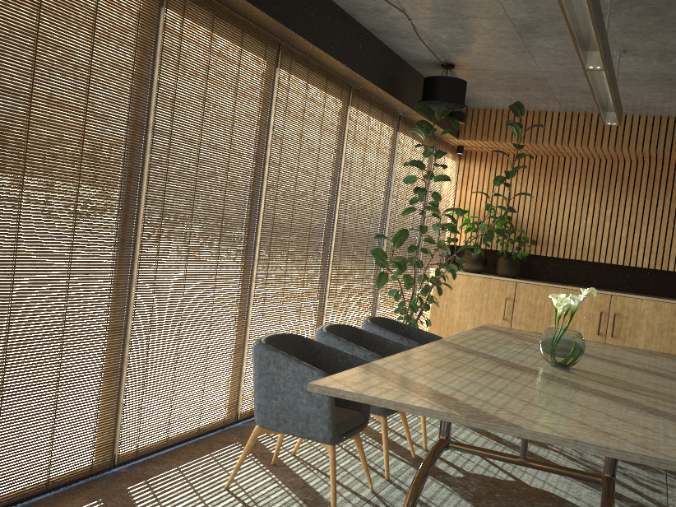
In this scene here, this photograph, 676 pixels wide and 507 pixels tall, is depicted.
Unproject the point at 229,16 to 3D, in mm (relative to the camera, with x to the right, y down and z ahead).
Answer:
(-753, -1639, 5063)

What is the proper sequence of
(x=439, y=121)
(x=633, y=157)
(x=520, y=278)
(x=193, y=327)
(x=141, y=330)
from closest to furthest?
(x=141, y=330) → (x=193, y=327) → (x=439, y=121) → (x=633, y=157) → (x=520, y=278)

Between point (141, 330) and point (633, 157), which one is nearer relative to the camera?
point (141, 330)

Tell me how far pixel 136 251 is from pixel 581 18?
286 cm

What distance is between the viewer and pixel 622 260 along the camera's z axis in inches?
397

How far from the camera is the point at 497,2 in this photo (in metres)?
5.52

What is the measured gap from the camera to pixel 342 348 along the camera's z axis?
5105 mm

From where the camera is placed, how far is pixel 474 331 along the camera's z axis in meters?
6.26

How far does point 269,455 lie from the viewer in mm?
5176

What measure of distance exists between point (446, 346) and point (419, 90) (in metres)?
3.94

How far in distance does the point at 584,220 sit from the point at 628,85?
9.96ft

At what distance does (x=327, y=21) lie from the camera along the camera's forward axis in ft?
19.4

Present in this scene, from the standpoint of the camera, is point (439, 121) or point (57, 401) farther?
point (439, 121)

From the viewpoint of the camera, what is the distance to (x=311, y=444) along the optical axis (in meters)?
5.55

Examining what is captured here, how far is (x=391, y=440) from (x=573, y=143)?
5.14m

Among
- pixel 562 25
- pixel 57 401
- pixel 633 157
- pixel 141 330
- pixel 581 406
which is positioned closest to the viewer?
pixel 581 406

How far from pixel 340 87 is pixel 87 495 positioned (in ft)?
14.0

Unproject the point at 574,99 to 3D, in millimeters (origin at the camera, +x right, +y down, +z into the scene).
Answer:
(2760, -1799, 8551)

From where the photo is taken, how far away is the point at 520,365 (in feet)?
15.4

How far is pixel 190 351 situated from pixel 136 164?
4.73ft

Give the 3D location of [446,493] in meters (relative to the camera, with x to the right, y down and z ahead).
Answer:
(0.72, 1.59, 4.83)

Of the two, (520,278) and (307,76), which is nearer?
(307,76)

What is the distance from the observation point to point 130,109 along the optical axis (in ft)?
14.5
